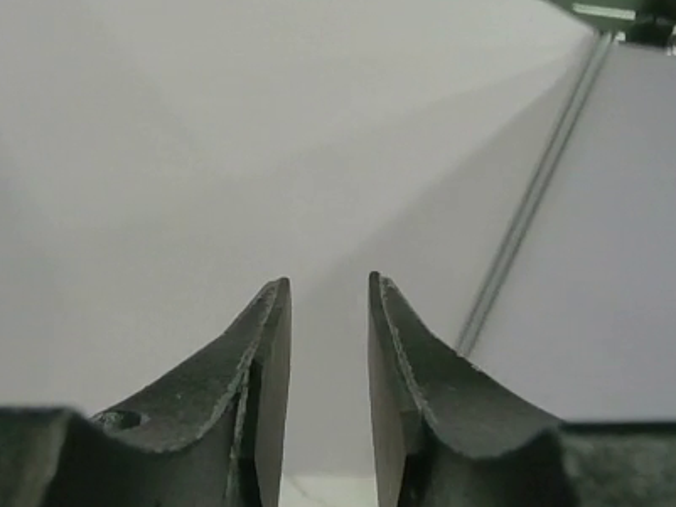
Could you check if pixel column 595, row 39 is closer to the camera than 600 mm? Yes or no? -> No.
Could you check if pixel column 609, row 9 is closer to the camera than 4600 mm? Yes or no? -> Yes.
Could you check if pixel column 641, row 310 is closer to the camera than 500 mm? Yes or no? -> No.
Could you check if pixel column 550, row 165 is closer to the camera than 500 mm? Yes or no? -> No.
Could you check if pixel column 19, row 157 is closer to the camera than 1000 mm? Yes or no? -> Yes.
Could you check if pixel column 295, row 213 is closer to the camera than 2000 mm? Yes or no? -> Yes.
